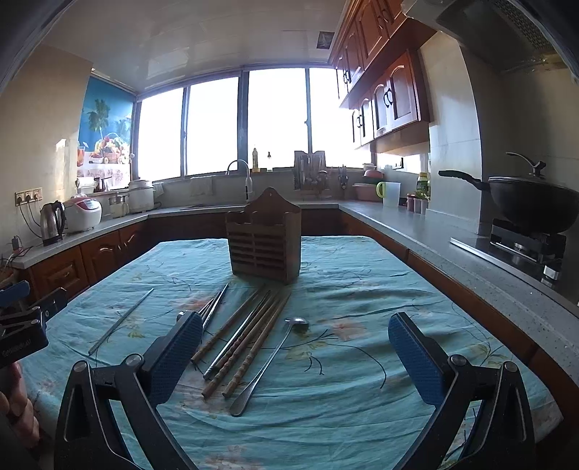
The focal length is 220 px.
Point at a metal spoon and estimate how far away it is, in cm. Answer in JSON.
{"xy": [238, 407], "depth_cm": 16.6}
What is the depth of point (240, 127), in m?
1.96
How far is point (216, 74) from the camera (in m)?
1.75
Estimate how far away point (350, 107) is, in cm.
172.7
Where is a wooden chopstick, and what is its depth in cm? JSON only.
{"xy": [234, 382], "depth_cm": 19.6}
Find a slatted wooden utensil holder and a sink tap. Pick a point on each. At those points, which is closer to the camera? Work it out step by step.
Slatted wooden utensil holder: pixel (264, 235), depth ≈ 42.9 cm
Sink tap: pixel (248, 178), depth ≈ 180.3 cm
Comparison: 42.9 < 180.3
Answer: slatted wooden utensil holder
